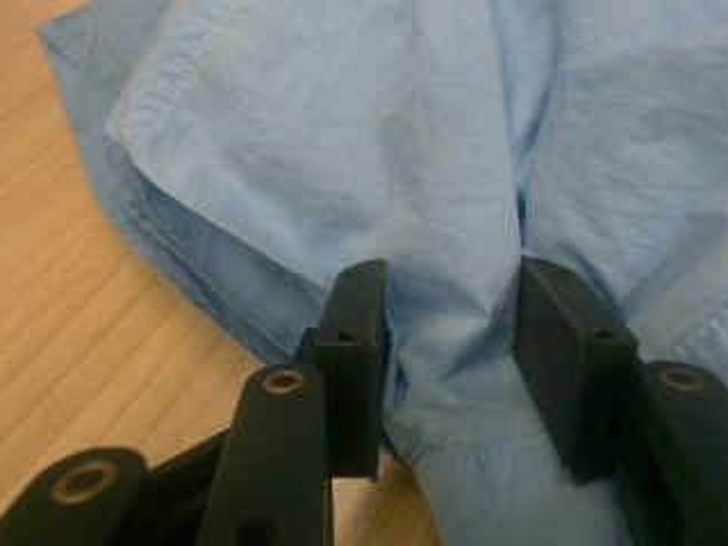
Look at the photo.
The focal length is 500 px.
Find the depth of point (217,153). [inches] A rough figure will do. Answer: 4in
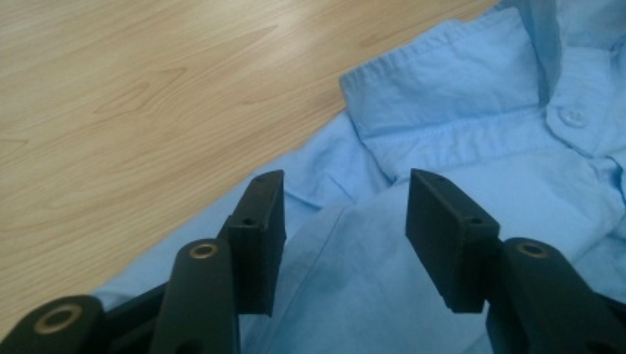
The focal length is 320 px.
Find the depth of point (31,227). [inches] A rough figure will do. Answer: 6in
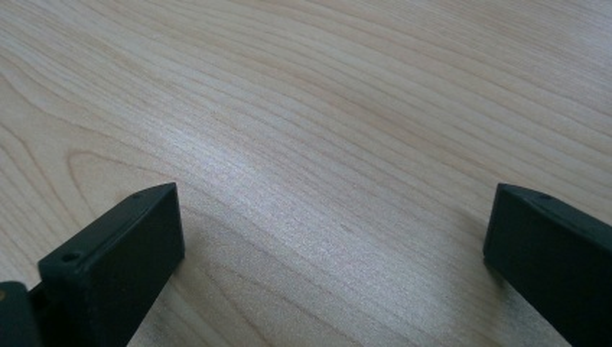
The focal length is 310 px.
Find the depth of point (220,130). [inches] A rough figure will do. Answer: 5in
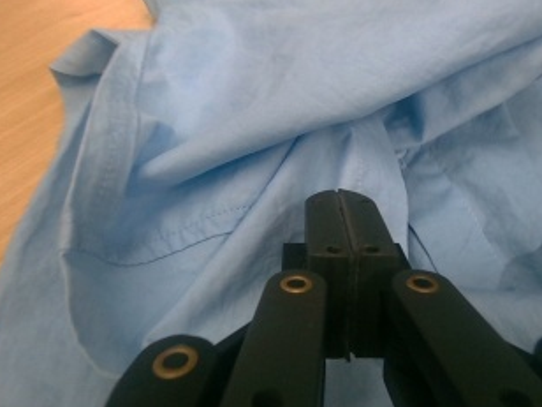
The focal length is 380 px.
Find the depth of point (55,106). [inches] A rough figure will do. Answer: 7in
